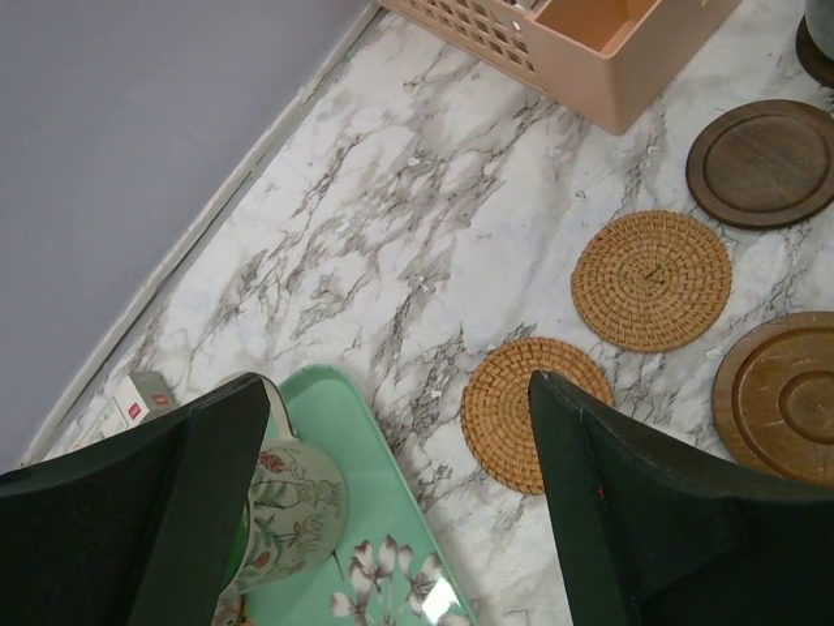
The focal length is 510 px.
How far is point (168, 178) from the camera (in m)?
0.51
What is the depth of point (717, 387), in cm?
30.7
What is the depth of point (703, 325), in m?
0.32
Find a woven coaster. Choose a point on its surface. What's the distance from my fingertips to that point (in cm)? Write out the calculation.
Where the fingertips would meet: pixel (396, 383), depth ≈ 14.9 cm
Woven coaster: pixel (653, 277), depth ≈ 34.0 cm
Forward = object depth − fingertip depth = 34.0 − 14.9 = 19.1 cm
Right of the fingertips ≈ 16.2 cm
Down from the fingertips ≈ -4.7 cm
Straight-line distance = √(forward² + right² + down²) = √(19.1² + 16.2² + (-4.7)²) = 25.5 cm
